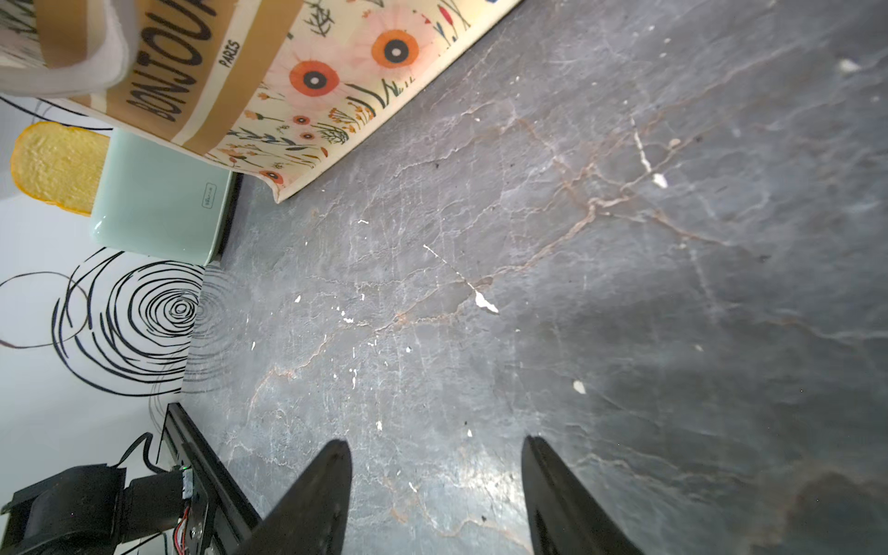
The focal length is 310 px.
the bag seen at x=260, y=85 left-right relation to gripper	left
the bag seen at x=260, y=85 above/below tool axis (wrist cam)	up: 0.102 metres
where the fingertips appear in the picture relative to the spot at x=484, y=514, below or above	above
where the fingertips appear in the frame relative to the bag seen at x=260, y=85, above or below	below
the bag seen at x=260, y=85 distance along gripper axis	0.185 metres
